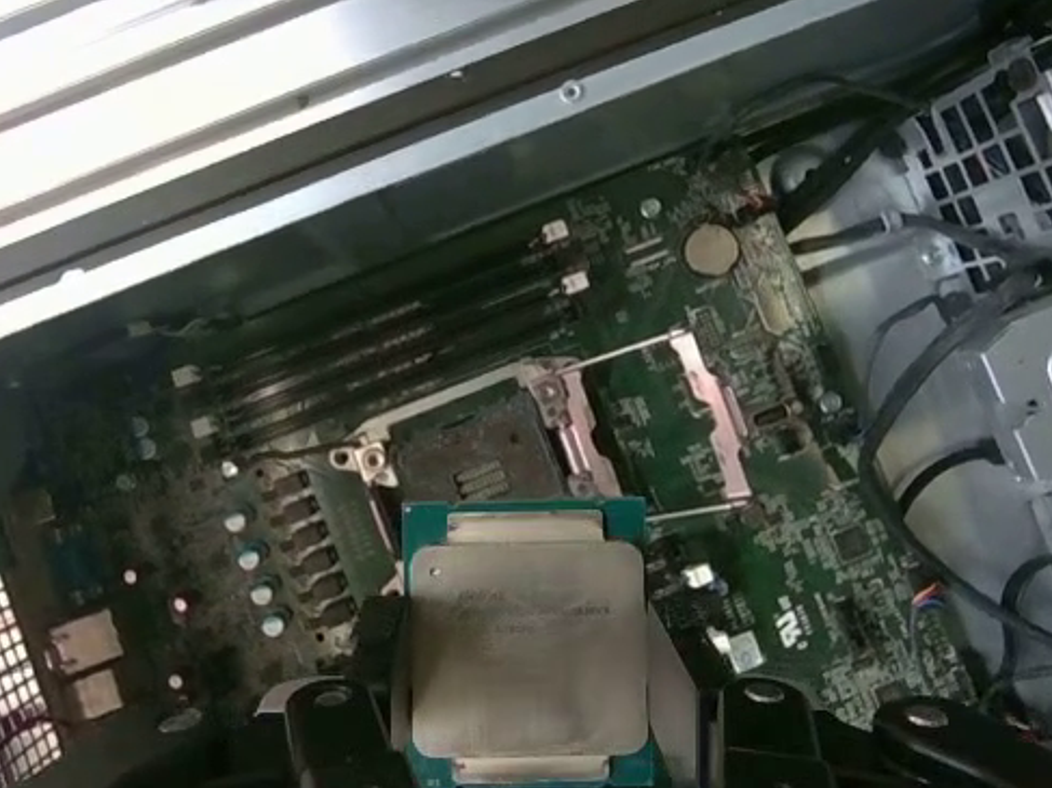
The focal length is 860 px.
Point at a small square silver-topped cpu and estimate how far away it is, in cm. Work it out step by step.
Location: (528, 629)
Opposite edges: (525, 542), (530, 758)
Span in pixels = √((530 - 525)² + (758 - 542)²) = 216 px
True span ≈ 3.8 cm
Distance = focal length · true span / span in pixels = 860 · 3.8 / 216 = 15.1 cm
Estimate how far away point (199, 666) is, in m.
0.321
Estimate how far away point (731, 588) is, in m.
0.321
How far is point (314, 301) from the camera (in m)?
0.332
